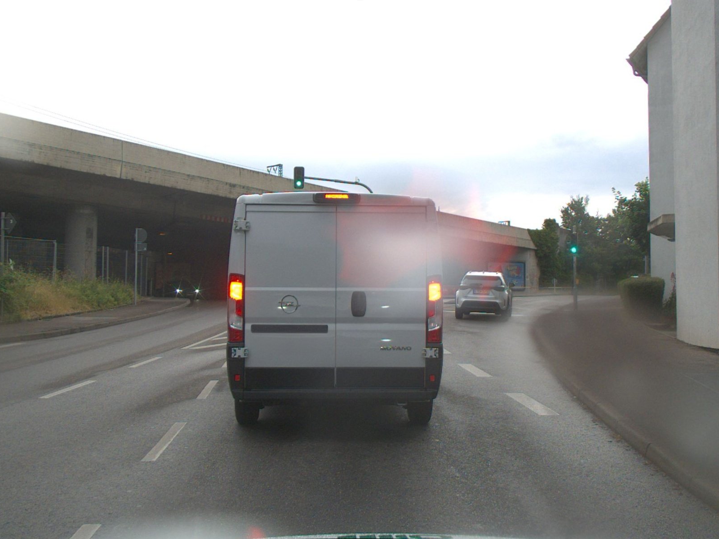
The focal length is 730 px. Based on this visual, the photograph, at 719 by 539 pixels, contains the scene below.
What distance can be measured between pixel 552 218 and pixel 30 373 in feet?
226

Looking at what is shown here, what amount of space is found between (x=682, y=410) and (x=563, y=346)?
6.35 meters

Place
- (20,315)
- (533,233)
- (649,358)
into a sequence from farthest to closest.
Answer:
(533,233) → (20,315) → (649,358)

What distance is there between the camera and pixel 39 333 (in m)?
17.7

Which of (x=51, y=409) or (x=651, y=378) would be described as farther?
(x=651, y=378)

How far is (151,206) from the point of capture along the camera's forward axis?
128 ft

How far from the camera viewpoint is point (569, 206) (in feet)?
262

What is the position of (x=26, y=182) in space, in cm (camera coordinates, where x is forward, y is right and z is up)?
(3350, -1540, 385)

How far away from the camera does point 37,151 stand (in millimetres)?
31206

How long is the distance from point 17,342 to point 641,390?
13.6m

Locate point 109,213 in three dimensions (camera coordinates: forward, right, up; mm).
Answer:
(40720, -14024, 2990)

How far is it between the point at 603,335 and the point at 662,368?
544 centimetres

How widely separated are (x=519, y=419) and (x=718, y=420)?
190cm

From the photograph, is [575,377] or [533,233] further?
[533,233]

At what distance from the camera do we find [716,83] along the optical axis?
12.8 metres

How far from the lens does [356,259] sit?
22.0 feet

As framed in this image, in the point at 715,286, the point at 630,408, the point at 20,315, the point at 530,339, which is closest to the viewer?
the point at 630,408

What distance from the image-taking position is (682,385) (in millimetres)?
9281

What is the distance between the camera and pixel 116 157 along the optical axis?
34.3m

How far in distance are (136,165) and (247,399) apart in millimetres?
30895

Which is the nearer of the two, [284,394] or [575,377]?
[284,394]

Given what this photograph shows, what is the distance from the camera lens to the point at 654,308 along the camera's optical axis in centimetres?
2111

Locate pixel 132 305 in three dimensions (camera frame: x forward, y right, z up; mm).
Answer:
(30548, -9575, -1452)
